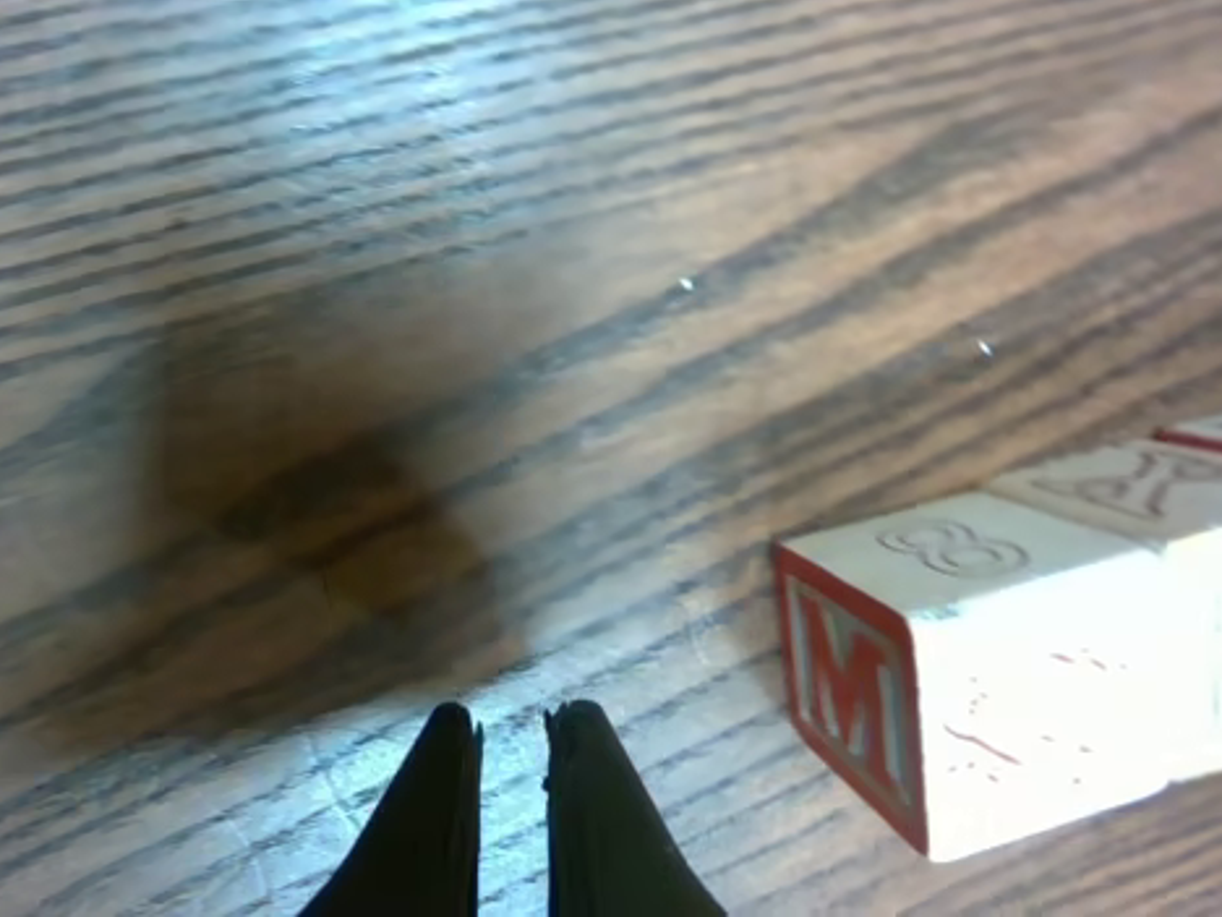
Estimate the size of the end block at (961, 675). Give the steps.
Real size: about 4.5 cm
Edges: (792, 720), (1176, 619)
Size in pixels = sqrt((1176 - 792)^2 + (720 - 619)^2) = 397 px
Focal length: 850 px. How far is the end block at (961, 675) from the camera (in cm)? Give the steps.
Depth = focal length * real size / size in pixels = 850 * 4.5 / 397 = 9.6 cm
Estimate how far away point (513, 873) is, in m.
0.12
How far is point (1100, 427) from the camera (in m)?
0.12
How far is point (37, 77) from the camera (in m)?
0.09
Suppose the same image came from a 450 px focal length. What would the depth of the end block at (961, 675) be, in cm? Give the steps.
Depth = focal length * real size / size in pixels = 450 * 4.5 / 397 = 5.1 cm
